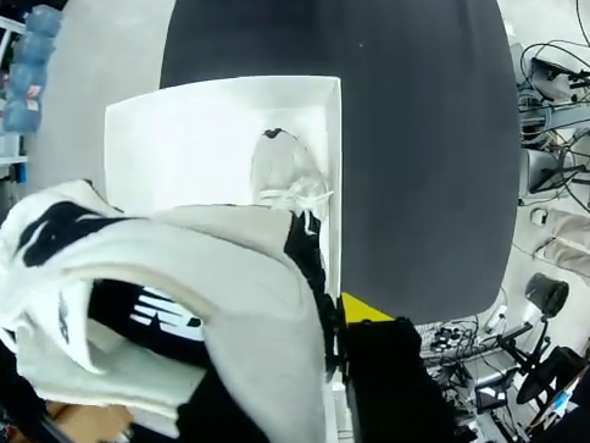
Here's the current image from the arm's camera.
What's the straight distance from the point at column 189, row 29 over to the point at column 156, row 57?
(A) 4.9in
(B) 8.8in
A

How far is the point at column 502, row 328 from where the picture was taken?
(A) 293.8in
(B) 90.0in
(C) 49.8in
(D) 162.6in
C

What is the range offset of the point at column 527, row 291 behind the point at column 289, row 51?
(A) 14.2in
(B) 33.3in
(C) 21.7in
B

